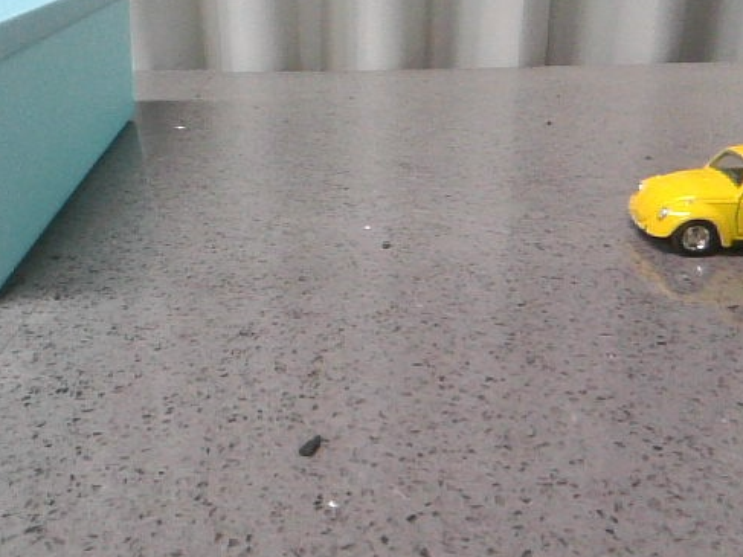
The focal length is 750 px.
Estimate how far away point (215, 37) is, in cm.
77.7
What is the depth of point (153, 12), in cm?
72.9
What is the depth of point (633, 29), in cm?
71.7
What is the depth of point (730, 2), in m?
0.734
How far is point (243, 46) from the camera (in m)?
0.718
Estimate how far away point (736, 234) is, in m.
0.319
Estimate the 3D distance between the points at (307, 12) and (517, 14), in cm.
21.1
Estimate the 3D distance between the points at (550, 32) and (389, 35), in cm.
19.3
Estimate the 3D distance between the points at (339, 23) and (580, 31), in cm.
24.7
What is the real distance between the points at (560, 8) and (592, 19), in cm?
4.3
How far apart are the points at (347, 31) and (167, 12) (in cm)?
17.9
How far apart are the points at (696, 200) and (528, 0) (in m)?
0.444
